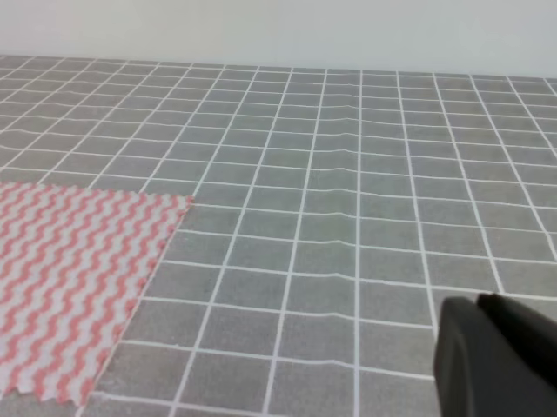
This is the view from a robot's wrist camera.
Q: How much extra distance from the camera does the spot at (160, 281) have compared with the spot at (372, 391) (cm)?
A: By about 7.3 cm.
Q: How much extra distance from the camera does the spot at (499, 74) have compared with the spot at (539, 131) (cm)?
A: By about 13.2 cm.
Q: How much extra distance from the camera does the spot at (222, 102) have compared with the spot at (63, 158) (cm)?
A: By about 10.9 cm.
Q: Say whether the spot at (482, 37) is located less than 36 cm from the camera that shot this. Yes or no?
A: no
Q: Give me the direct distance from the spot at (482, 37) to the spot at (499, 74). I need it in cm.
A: Around 5.3 cm.
